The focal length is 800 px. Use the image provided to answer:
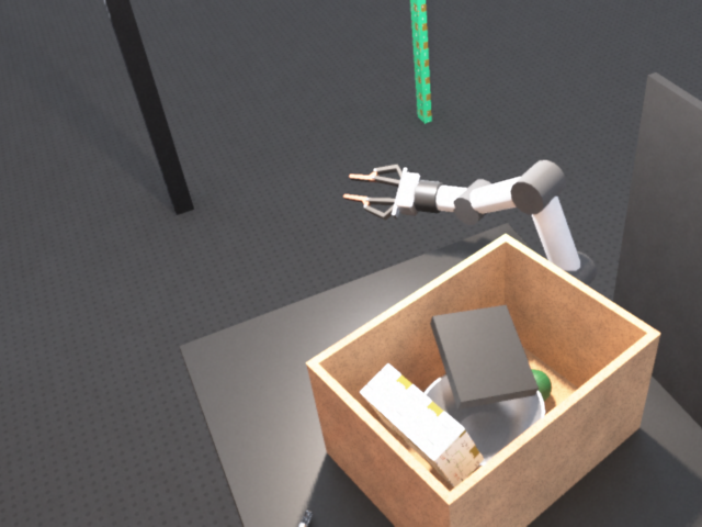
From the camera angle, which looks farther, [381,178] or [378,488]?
[381,178]

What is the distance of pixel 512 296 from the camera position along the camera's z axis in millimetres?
1344

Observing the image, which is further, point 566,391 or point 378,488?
point 566,391

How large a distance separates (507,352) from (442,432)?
20.9 cm

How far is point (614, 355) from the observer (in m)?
1.192

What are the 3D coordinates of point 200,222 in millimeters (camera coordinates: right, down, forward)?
(-542, -148, 2885)

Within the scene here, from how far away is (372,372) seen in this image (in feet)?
4.039

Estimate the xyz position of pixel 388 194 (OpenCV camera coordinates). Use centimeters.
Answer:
(13.7, -24.8, 288.2)

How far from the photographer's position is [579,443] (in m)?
1.117

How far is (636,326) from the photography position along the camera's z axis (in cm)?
111.9

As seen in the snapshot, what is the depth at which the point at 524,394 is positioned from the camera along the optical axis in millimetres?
1152

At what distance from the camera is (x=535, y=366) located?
4.461ft

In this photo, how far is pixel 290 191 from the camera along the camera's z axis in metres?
2.962

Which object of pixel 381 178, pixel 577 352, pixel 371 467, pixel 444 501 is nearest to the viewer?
pixel 444 501

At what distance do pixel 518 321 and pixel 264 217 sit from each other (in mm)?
1631

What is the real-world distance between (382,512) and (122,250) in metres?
1.875

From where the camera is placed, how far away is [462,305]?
1296 mm

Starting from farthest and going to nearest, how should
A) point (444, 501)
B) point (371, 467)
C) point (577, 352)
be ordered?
point (577, 352) → point (371, 467) → point (444, 501)

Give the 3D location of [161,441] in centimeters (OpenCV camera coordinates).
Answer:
(-51.4, 48.5, 218.5)

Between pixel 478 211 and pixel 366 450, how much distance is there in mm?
551

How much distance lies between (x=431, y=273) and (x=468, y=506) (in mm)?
641

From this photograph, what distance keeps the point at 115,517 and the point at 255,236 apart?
109.0 centimetres
